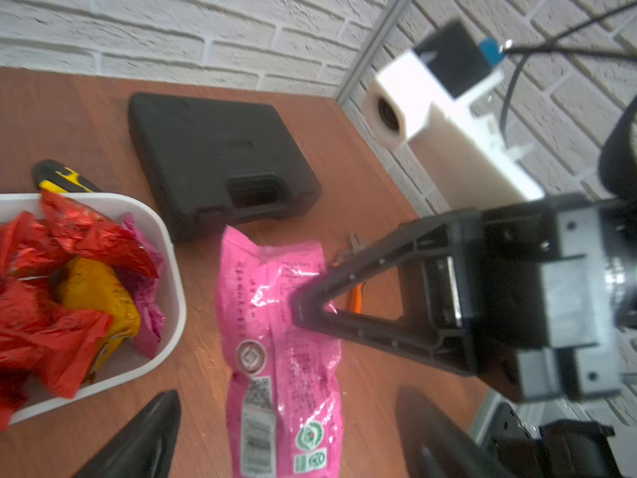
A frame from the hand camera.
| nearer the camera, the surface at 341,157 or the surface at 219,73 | the surface at 219,73 |
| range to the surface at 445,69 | 6 inches |
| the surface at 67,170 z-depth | 11 inches |
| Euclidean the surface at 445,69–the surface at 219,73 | 20 inches |
